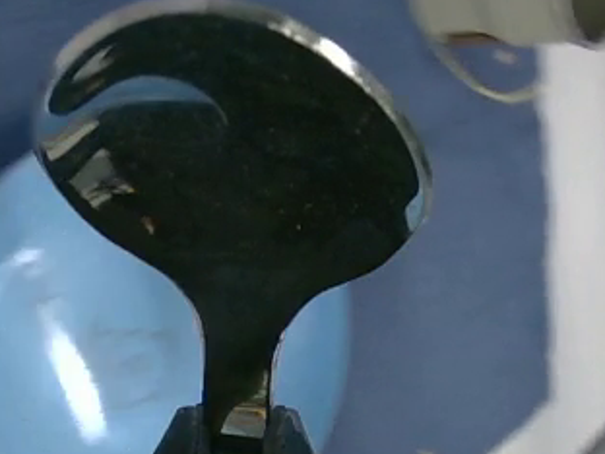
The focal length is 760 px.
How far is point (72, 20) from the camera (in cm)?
26.3
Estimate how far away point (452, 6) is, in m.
0.36
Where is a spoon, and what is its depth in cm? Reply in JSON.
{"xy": [233, 193], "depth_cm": 11.6}
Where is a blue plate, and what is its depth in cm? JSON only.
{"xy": [20, 425], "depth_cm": 28.3}
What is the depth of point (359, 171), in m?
0.11
